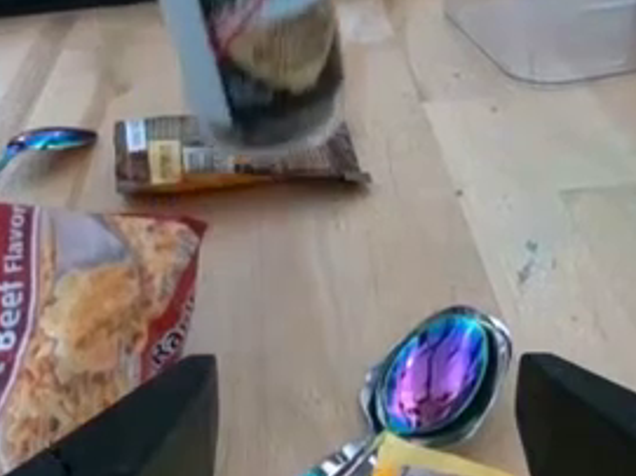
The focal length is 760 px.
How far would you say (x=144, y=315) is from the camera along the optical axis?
240 millimetres

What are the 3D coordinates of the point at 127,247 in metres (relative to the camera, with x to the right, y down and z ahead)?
(-0.063, 0.003, 0.248)

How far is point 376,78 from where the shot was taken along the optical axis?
46.6cm

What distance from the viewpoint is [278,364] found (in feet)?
0.931

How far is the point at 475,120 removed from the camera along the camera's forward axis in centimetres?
41.8

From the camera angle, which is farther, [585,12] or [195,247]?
[585,12]

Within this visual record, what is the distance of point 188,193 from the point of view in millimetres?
376

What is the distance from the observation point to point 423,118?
0.422 meters

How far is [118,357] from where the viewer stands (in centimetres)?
23.2

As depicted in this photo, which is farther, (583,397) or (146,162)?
(146,162)

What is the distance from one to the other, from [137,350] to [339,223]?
13.8 cm

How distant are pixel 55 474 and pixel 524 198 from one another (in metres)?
0.317

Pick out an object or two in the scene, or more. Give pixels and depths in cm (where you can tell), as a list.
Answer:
- brown packet [231,165]
- iridescent spoon [442,371]: 24.8 cm
- dark label [249,5]: 23.4 cm

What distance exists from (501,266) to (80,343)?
0.177 metres

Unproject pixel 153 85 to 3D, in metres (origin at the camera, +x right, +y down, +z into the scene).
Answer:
(-0.106, -0.097, 0.483)

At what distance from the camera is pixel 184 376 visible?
95mm

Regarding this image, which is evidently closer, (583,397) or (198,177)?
(583,397)

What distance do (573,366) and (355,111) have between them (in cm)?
34.7
